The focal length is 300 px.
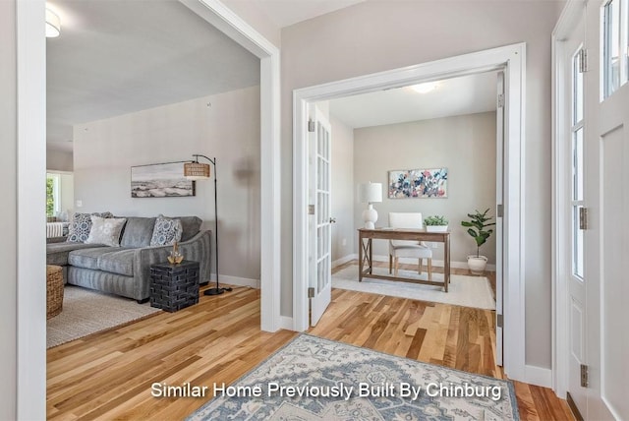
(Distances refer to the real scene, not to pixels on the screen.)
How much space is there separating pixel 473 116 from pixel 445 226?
2271 millimetres

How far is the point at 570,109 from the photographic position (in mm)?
1611

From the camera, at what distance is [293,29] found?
2.53 metres

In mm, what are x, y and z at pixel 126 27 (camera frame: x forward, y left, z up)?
(2533, 1592, 1551)

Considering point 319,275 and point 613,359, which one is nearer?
point 613,359

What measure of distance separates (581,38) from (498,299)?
4.90ft

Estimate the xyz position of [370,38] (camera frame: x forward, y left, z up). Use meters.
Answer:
(2.24, -0.42, 1.28)

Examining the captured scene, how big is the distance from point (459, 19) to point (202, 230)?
12.2 ft

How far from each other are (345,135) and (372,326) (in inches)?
155

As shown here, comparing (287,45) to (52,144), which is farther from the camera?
(52,144)

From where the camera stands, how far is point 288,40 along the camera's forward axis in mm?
2559

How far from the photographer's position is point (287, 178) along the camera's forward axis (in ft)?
8.38

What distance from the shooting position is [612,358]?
3.46 feet

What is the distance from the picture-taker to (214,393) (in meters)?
1.62

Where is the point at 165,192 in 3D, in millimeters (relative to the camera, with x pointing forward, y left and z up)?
(4555, 2265, 277)

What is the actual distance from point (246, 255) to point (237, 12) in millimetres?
2752

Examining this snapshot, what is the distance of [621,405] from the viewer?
981 millimetres

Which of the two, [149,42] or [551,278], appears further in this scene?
[149,42]

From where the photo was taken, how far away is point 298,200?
2496mm

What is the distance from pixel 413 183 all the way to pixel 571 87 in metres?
3.93

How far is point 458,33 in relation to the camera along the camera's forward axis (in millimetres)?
1961

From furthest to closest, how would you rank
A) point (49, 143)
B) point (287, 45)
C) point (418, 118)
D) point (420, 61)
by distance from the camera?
1. point (49, 143)
2. point (418, 118)
3. point (287, 45)
4. point (420, 61)

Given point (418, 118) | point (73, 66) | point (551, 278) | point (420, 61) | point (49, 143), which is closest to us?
point (551, 278)
